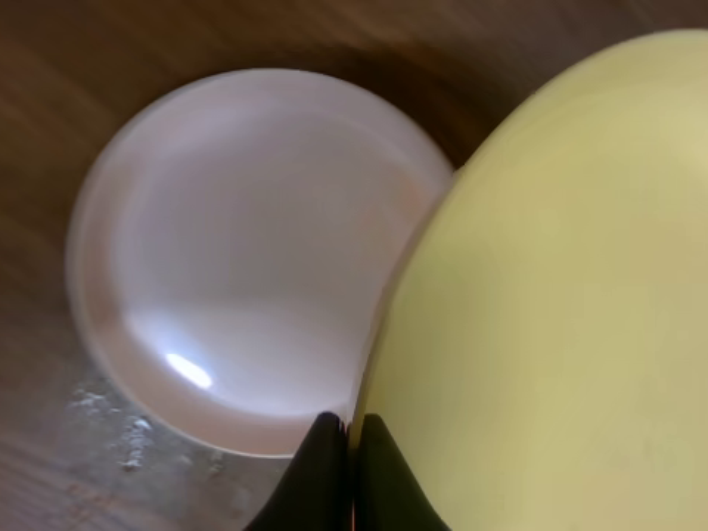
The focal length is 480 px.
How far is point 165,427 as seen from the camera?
0.839 feet

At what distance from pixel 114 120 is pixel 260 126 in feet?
0.225

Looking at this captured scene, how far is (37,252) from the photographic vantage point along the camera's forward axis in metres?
0.231

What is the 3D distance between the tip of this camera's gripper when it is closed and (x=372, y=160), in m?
0.171

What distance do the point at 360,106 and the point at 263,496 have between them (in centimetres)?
21.9

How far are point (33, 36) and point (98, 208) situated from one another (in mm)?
81

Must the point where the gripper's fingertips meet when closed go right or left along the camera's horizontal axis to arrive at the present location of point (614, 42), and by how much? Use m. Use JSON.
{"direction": "right", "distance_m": 0.137}

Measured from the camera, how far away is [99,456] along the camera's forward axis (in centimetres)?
25.4

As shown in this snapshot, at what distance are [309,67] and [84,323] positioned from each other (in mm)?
170

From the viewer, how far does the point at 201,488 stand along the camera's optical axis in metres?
0.265

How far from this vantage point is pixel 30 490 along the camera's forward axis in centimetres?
25.3

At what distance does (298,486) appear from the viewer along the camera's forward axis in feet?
0.211

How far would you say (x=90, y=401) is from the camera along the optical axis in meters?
0.248

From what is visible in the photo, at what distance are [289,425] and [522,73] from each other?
22.0 cm

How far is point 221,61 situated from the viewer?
0.226 metres

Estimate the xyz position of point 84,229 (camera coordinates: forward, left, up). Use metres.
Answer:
(0.231, 0.132, 0.018)

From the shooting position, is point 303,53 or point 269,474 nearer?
point 303,53

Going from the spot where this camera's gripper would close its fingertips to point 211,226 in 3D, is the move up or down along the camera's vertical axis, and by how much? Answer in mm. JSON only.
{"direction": "up", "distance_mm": 54}

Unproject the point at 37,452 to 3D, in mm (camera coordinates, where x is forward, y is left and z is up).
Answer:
(249, 168, -99)

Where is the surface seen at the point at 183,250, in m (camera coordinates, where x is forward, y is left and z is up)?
(0.240, 0.086, 0.008)

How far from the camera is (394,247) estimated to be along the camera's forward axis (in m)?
0.250

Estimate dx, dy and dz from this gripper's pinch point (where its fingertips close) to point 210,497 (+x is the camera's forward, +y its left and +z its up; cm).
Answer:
(17.2, 7.9, -9.7)

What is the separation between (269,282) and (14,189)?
0.421 ft
